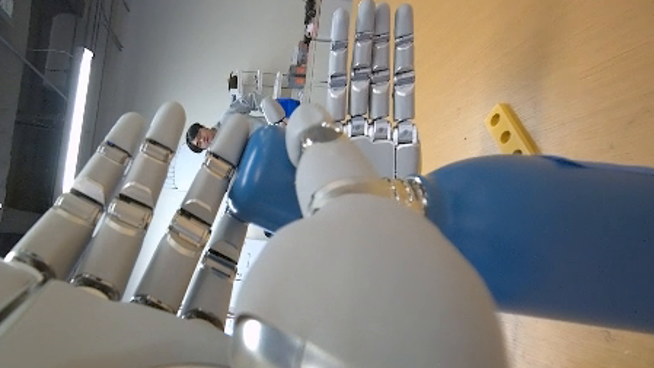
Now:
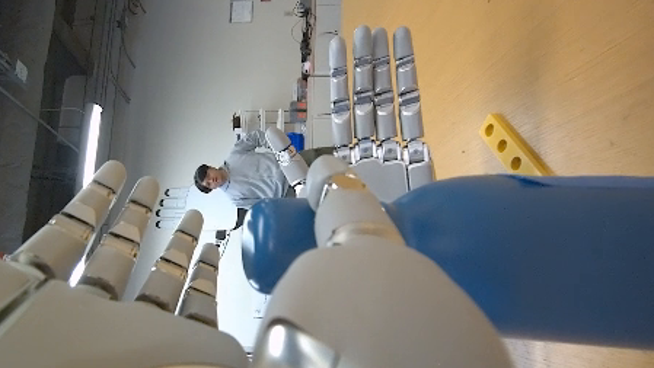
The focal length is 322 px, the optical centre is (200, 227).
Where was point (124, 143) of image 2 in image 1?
[114, 94]
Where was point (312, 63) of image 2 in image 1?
[316, 25]
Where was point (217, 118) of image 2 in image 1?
[213, 76]
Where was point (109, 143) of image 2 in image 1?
[99, 92]
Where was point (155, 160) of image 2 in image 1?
[146, 115]
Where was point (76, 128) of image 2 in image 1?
[64, 73]
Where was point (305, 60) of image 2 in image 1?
[308, 21]
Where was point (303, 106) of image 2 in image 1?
[302, 72]
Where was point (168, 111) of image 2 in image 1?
[162, 63]
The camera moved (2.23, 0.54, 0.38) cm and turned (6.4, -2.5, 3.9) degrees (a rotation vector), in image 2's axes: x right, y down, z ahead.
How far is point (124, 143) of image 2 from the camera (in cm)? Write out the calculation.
Same point in image 1: (114, 94)
Lens distortion: small, but non-square pixels can throw off triangulation
Estimated depth ~ 428.3 cm
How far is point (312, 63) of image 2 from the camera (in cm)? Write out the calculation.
Same point in image 1: (316, 25)
Lens distortion: small, but non-square pixels can throw off triangulation
Estimated depth ~ 390.6 cm
